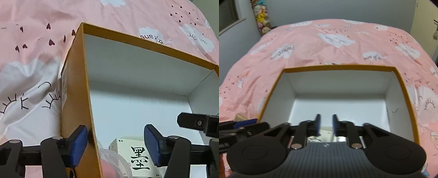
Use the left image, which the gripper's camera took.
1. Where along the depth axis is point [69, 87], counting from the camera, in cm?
Roughly 24.9 cm
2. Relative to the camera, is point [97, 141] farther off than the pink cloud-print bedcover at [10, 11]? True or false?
False
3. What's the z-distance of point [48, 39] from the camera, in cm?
Roughly 32.3 cm
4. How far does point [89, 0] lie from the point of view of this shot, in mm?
Roughly 527 mm
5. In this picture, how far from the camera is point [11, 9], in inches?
Roughly 15.1 in
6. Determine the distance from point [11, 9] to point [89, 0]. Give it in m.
Roughly 0.232 m
